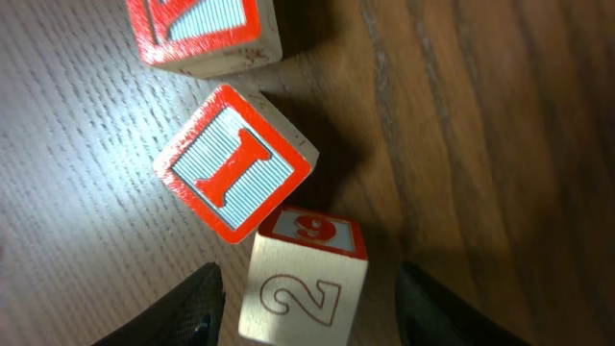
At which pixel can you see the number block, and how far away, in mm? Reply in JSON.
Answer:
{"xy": [306, 274], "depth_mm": 79}

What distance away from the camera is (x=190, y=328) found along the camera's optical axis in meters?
0.07

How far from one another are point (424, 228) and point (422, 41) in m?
0.06

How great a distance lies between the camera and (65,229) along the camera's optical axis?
117 mm

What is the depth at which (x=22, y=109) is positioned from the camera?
4.34 inches

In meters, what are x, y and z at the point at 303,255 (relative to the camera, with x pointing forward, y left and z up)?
(0.078, 0.000, -0.021)

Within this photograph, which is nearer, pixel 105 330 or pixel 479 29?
pixel 479 29

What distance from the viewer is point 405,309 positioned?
0.08 meters

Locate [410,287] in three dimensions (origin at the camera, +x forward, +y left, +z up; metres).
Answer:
(0.079, -0.027, -0.029)

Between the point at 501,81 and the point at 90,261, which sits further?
the point at 90,261

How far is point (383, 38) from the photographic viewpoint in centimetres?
9.5

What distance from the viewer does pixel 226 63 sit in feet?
0.28

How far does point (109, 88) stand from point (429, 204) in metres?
0.12

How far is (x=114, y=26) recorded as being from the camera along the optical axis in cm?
10.2

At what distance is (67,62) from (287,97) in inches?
3.03

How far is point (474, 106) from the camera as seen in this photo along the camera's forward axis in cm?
9.6

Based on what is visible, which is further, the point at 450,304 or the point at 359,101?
the point at 359,101

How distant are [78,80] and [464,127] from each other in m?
0.13
